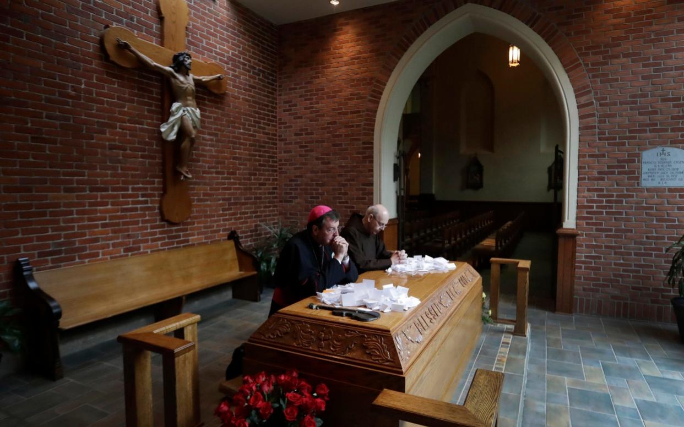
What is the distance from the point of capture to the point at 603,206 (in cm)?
497

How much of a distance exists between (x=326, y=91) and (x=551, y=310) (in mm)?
4509

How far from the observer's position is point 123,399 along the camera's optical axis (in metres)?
3.08

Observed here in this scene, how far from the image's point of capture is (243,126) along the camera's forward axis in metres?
6.19

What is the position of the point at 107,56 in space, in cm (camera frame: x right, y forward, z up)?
(-242, 421, 162)

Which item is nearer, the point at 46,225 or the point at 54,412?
the point at 54,412

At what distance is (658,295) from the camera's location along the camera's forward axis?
15.7 ft

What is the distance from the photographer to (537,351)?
3963 millimetres

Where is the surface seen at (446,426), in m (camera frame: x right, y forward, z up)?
(0.38, 1.49, -0.78)

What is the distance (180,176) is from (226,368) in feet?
8.22

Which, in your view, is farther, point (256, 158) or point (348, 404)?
point (256, 158)

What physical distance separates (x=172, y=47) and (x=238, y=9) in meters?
1.59

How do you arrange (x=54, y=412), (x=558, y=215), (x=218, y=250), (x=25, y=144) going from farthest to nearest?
(x=558, y=215)
(x=218, y=250)
(x=25, y=144)
(x=54, y=412)

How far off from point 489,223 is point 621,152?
614 centimetres

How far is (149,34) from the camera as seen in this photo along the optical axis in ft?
15.4

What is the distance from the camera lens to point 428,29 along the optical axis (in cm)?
583

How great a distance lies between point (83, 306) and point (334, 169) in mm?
3833

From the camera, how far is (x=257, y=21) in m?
6.41

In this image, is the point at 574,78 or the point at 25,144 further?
the point at 574,78

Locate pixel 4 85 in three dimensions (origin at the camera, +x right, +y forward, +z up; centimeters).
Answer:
(-283, 344, 108)

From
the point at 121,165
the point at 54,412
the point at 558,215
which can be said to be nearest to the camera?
the point at 54,412

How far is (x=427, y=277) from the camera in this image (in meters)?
3.37

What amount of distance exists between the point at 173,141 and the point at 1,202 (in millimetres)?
1903
